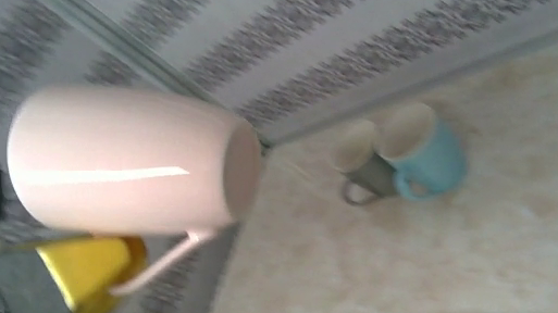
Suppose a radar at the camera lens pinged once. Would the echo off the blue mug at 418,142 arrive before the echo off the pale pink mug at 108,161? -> no
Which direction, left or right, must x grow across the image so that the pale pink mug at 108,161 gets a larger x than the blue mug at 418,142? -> left
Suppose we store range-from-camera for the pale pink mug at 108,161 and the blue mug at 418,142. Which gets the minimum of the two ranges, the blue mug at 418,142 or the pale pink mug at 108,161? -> the pale pink mug
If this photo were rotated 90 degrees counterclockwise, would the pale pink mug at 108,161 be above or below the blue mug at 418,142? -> below
